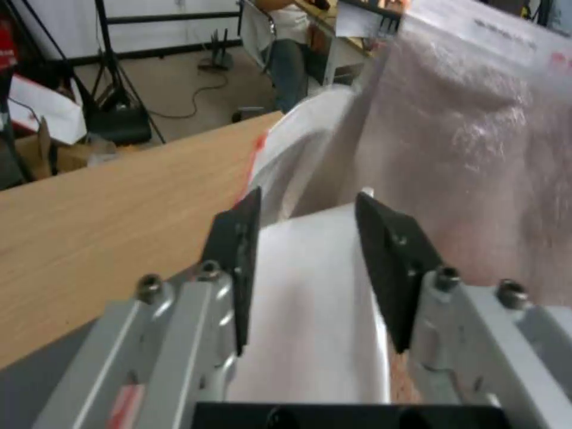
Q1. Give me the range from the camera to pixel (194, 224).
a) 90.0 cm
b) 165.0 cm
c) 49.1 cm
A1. c)

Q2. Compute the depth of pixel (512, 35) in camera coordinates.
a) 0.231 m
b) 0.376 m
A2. a)

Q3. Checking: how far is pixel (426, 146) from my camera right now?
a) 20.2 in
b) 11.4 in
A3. b)

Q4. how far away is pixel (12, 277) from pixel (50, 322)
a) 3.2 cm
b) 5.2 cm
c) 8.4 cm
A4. c)

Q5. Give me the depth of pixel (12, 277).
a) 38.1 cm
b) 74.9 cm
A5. a)

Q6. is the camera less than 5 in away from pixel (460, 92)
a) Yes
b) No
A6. b)

